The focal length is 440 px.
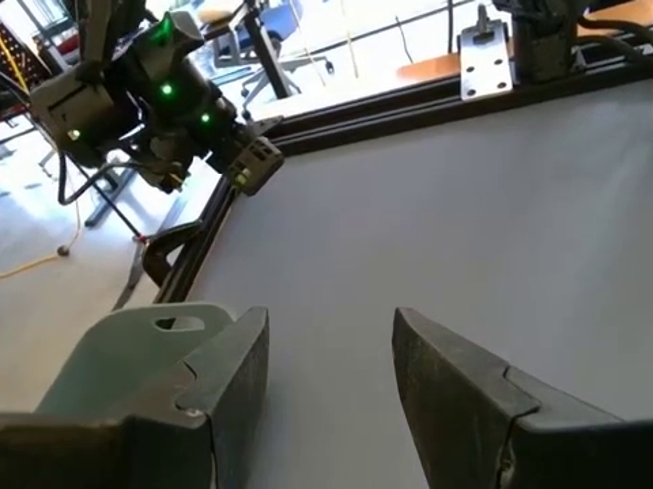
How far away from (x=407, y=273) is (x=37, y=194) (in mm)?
3595

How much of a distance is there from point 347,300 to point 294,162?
0.240 meters

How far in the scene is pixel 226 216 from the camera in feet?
1.663

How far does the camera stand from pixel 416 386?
0.295ft

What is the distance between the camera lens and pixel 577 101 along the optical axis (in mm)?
434

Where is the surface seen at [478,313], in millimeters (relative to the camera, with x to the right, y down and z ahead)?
(103, 47, 309)

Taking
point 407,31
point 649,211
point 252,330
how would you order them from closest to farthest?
point 252,330
point 649,211
point 407,31

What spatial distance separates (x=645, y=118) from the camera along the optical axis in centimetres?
38.7

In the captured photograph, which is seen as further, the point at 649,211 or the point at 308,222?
the point at 308,222

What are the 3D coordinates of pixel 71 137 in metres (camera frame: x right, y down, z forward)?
(-0.213, -0.089, 0.351)

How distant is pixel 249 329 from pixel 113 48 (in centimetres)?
33.8

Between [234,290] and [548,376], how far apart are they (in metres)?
0.264

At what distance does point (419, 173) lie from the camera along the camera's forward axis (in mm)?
440

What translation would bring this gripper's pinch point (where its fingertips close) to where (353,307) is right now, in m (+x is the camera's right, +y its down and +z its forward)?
(0.018, 0.030, 0.240)

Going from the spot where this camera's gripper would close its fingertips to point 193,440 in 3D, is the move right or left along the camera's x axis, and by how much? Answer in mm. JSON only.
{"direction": "left", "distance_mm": 17}

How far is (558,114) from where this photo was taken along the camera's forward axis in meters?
0.430

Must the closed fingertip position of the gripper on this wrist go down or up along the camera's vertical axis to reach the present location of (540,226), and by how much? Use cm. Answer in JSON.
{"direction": "up", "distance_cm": 3.4}

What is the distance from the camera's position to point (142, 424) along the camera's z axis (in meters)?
0.035

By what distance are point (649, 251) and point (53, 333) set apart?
2148 millimetres

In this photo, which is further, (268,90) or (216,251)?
(268,90)

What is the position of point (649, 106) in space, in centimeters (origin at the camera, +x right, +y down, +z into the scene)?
(27.5, -11.8, 39.5)

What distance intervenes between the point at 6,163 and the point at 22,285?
1932 mm

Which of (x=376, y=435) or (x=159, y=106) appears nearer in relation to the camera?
(x=376, y=435)

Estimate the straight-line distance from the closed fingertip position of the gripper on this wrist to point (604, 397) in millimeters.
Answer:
213

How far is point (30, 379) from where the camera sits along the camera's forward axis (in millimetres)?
1700

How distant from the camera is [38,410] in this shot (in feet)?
0.912

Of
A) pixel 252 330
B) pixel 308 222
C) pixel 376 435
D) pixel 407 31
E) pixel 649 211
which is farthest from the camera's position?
pixel 407 31
